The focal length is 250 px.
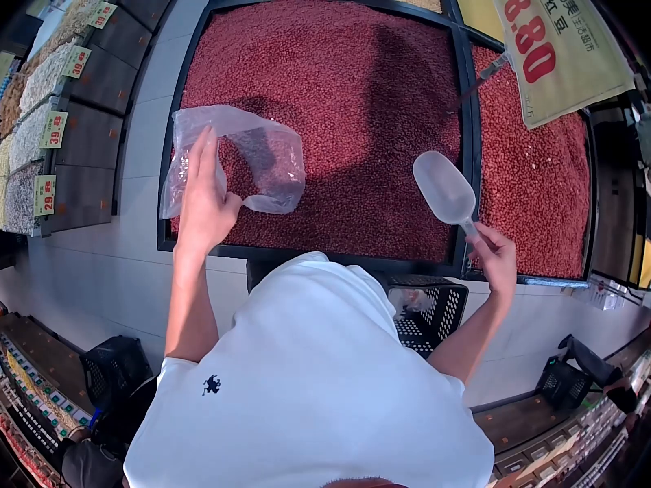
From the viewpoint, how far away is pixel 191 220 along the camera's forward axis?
27.6cm

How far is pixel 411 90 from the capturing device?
488mm

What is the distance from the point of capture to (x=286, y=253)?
58.3 centimetres

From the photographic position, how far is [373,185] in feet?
1.71

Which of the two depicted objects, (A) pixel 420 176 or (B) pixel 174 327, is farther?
(A) pixel 420 176

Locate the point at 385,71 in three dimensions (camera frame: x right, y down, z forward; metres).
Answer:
(0.140, -0.400, 0.462)

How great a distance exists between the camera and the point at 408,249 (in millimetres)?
589

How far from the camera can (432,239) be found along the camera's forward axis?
0.59 metres

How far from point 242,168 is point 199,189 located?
235 mm

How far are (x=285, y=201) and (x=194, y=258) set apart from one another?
0.24 meters

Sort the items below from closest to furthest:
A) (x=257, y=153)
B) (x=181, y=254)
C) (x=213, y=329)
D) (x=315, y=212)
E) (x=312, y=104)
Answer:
(x=181, y=254)
(x=213, y=329)
(x=312, y=104)
(x=257, y=153)
(x=315, y=212)

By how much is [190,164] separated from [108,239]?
7.377ft

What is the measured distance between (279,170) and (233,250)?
8.84 inches

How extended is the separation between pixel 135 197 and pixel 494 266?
223.8cm

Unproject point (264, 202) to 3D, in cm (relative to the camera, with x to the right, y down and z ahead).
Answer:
(-11.5, -8.0, 46.4)

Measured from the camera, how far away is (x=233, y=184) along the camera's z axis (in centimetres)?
49.9

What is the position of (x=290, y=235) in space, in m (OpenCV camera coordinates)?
(-0.079, -0.018, 0.565)

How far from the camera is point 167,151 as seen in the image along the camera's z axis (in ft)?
1.74

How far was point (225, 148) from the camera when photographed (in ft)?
1.58

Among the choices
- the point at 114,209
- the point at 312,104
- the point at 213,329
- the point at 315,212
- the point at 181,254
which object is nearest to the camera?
the point at 181,254

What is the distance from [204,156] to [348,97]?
0.986 feet
